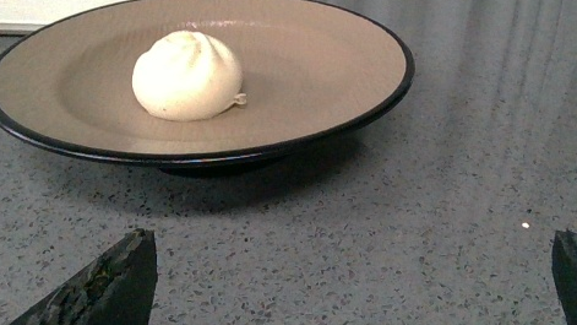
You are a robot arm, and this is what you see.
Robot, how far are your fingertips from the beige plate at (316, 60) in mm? 220
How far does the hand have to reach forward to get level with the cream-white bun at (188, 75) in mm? 142
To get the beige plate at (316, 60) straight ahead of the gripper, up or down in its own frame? down
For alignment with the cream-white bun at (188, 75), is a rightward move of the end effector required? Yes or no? no
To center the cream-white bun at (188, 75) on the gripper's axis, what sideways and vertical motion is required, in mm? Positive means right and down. [-64, 23]
